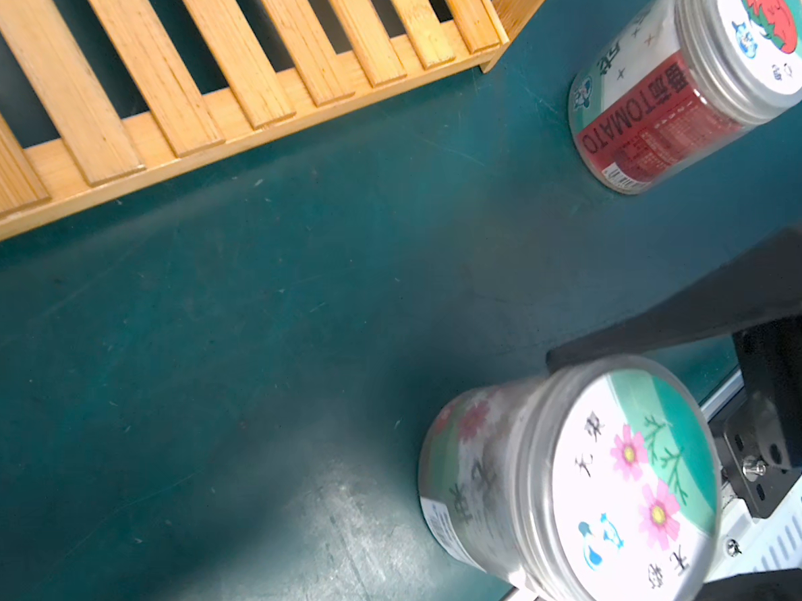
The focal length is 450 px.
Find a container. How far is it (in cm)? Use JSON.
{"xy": [708, 65], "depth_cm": 20.9}
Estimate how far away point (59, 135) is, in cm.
15.1
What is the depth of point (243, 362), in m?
0.185
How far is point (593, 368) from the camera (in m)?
0.145
